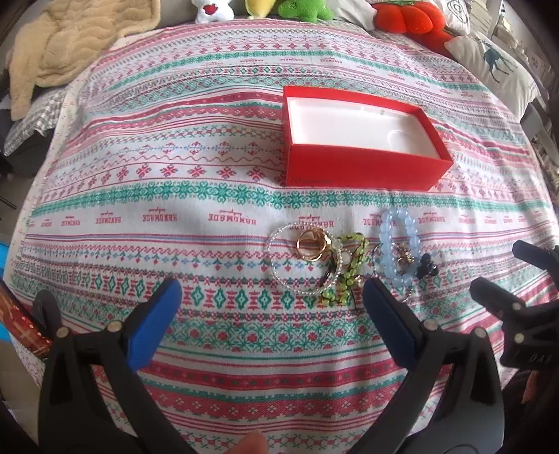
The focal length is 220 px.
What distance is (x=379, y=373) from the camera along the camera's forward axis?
0.120 meters

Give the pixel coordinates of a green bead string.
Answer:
[353, 269]

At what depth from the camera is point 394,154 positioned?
15.3cm

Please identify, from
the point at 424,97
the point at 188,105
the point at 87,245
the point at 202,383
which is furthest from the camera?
the point at 424,97

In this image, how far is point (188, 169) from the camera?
18.9cm

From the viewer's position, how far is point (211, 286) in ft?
0.520

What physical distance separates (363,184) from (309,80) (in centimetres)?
17.6

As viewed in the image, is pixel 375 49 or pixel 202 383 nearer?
pixel 202 383

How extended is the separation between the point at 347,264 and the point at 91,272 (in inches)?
9.49

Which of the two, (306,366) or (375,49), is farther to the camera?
(375,49)

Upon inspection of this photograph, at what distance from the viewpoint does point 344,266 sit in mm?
170

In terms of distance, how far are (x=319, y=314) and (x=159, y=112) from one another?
296 mm

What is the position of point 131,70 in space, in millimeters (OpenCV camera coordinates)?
(-290, -313, 293)

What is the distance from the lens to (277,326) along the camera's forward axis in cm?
14.2

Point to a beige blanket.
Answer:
[59, 45]

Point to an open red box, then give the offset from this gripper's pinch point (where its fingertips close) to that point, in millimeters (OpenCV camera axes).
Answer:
(363, 174), offset (85, -76, 50)

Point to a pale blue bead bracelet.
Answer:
[388, 251]

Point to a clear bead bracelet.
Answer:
(279, 258)

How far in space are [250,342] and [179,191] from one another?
0.135 metres

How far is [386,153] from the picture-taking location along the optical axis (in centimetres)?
15.2

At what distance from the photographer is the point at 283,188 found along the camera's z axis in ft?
0.659

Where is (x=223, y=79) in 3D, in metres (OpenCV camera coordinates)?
(-0.064, -0.191, 0.242)
